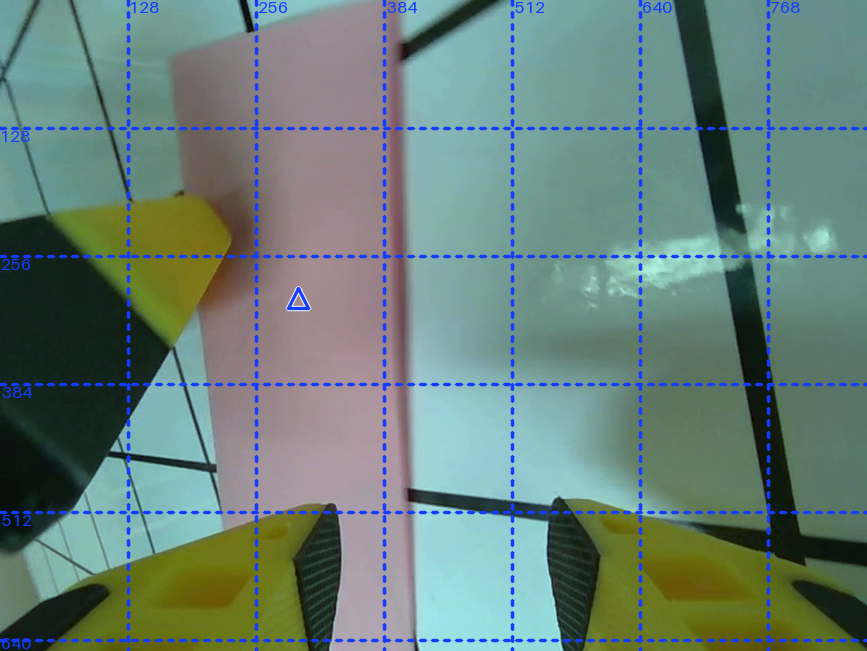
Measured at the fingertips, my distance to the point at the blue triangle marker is 8.3cm.
